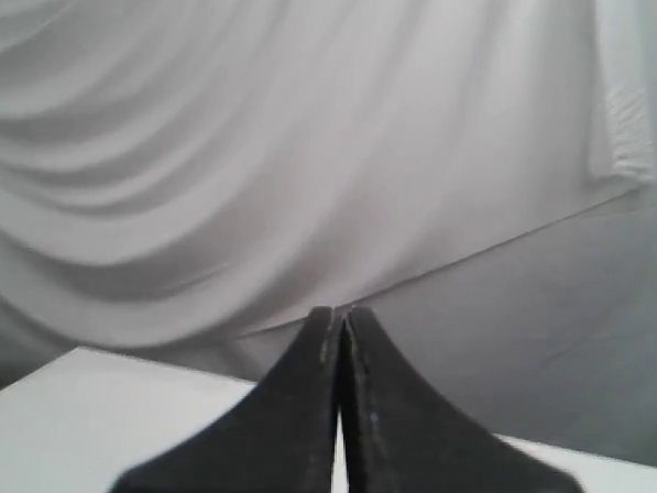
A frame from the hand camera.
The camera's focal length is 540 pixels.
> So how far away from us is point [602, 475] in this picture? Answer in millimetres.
623 mm
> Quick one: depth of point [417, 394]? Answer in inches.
3.2 in
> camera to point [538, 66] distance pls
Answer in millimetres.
791 mm
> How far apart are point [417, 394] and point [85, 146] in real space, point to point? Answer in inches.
40.3 in
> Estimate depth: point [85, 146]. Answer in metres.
0.978 m
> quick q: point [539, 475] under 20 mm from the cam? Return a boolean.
false
